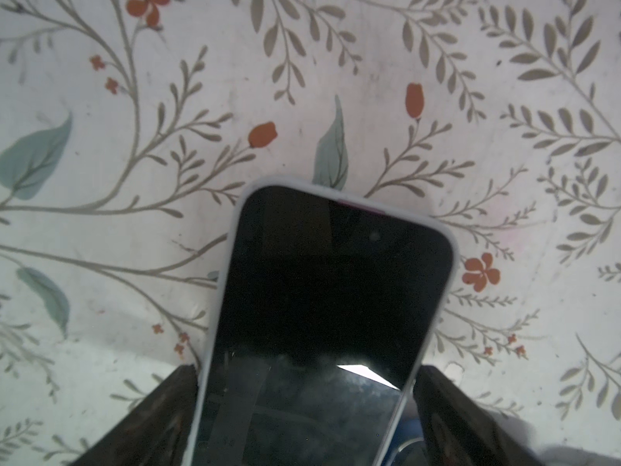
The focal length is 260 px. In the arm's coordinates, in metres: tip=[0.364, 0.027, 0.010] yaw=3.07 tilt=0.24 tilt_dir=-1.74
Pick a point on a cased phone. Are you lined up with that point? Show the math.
Cased phone: pixel (330, 290)
Where the gripper would land: (304, 382)
Error right in the picture ~ 0.009 m
Error up in the picture ~ 0.034 m
Picture right, in the arm's axes = (cos(yaw), sin(yaw)) = (cos(3.07), sin(3.07)) = (-0.997, 0.072)
Picture up, in the arm's axes = (-sin(yaw), cos(yaw)) = (-0.072, -0.997)
Move = error right * picture right + error up * picture up = 0.009 * (-0.997, 0.072) + 0.034 * (-0.072, -0.997) = (-0.011, -0.033) m
New position = tip + move = (0.364, 0.027) + (-0.011, -0.033) = (0.353, -0.006) m
Length of the move = sqrt((-0.011)**2 + (-0.033)**2) = 0.035 m
Lined up (within 0.02 m)? 0.035 >= 0.02, so no
